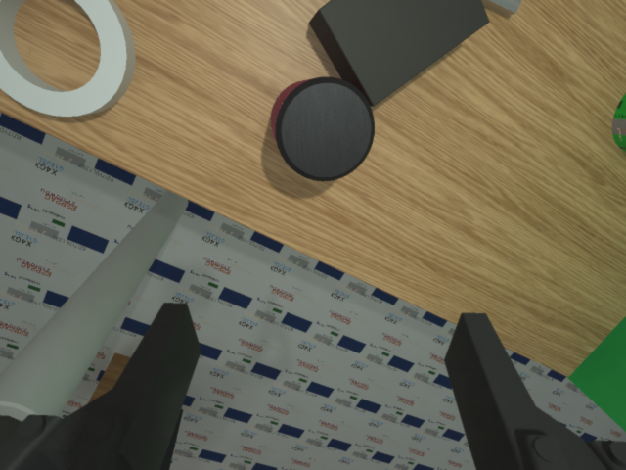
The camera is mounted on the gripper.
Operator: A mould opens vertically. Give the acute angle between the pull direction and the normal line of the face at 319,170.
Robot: about 0 deg
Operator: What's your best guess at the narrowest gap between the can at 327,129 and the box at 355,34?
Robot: about 0.5 inches
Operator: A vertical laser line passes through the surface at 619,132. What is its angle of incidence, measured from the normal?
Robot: about 87 deg
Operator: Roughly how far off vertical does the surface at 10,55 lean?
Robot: about 1 deg
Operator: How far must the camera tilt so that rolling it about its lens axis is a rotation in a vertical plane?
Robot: about 67 deg
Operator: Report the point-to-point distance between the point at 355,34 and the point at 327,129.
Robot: about 3.5 inches
